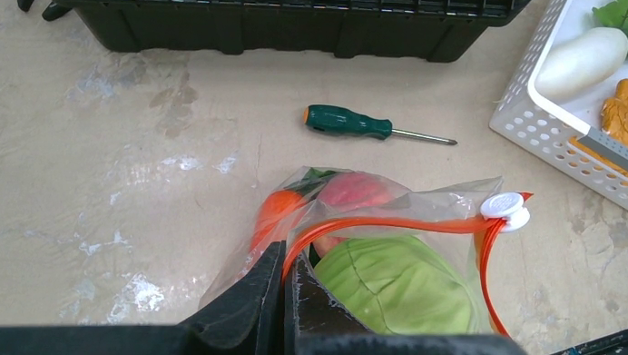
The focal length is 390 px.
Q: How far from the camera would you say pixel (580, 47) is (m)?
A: Roughly 0.406 m
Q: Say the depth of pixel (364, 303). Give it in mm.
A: Roughly 195 mm
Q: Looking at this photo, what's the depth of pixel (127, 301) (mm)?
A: Roughly 331 mm
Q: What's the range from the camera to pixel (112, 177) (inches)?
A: Roughly 14.2 in
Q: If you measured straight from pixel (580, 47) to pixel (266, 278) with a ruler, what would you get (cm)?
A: Roughly 44.7 cm
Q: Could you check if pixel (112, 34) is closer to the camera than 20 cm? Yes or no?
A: No
